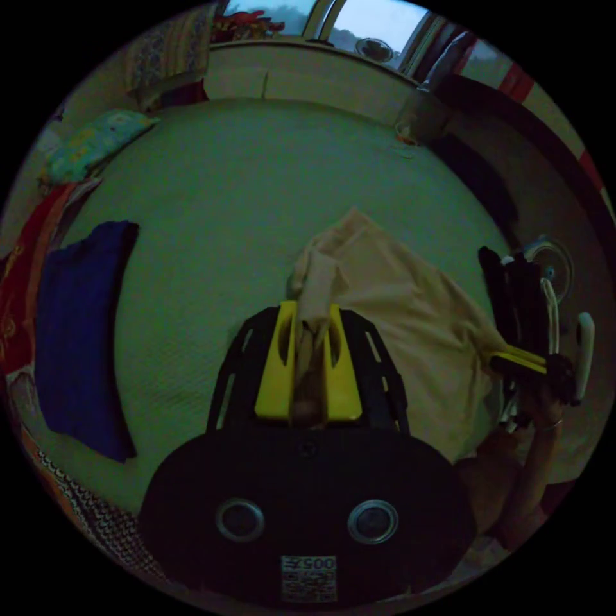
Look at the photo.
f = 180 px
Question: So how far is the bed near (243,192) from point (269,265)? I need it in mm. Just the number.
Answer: 237

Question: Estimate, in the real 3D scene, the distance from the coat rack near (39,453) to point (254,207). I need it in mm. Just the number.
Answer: Not found.

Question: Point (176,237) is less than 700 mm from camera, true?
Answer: Yes.

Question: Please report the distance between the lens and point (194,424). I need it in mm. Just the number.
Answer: 225

